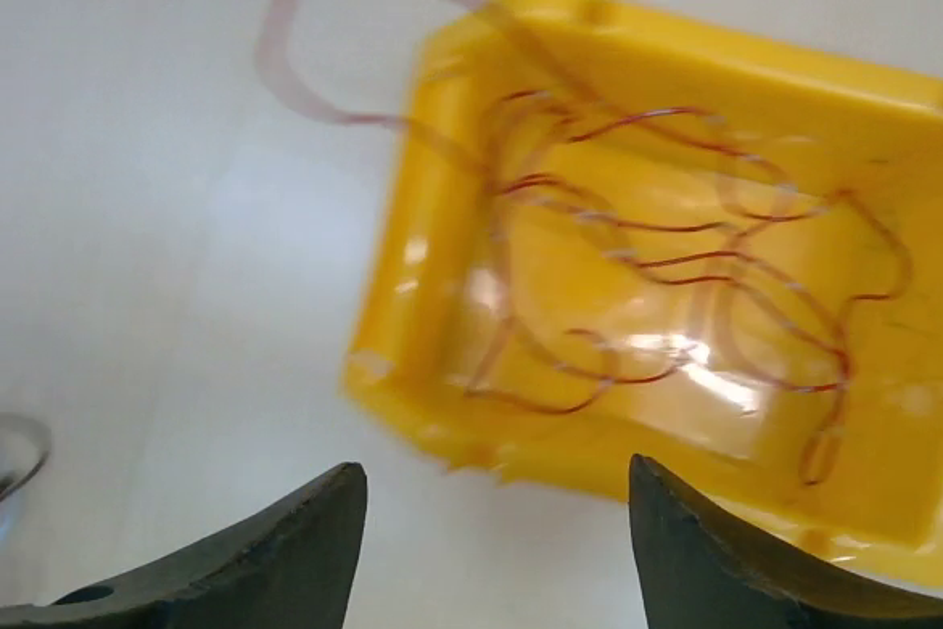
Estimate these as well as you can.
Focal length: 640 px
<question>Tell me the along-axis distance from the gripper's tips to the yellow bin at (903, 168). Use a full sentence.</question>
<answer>Moving straight along its axis, the tool tip reaches the level of the yellow bin after 7.5 cm.</answer>
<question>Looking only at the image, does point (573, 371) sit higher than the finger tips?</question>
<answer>Yes.</answer>
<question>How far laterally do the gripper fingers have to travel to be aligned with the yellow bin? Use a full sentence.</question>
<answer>Seen from the wrist camera, the yellow bin is offset from the fingertips by 11.1 cm to the right.</answer>
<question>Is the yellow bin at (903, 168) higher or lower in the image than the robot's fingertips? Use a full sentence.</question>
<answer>The yellow bin at (903, 168) is higher in the image.</answer>
